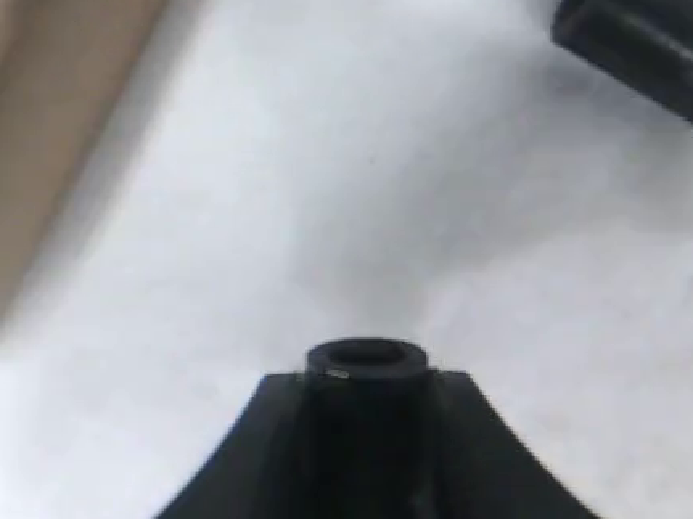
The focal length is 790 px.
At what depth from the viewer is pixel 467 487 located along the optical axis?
8.5 cm

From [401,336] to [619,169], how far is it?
4.9cm

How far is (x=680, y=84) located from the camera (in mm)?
117

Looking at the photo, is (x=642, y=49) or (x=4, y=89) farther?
(x=642, y=49)

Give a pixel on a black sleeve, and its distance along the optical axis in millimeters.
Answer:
(364, 514), 102 millimeters

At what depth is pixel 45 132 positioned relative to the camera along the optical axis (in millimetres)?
110

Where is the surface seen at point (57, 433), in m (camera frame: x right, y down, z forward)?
(-0.055, 0.033, 0.155)

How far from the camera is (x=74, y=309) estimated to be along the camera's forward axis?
0.146 m

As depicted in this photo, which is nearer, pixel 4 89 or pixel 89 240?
pixel 4 89

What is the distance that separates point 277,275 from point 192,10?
4.8 centimetres

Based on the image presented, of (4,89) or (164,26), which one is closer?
(4,89)

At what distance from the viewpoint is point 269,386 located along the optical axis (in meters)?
0.111

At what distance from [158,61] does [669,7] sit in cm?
8.0

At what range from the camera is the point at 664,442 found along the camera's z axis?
0.156m

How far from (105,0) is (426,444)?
0.072 m

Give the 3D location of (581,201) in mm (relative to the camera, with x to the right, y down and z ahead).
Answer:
(41, -10, 140)

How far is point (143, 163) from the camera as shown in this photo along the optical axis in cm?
13.7

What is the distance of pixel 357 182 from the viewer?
0.138 m
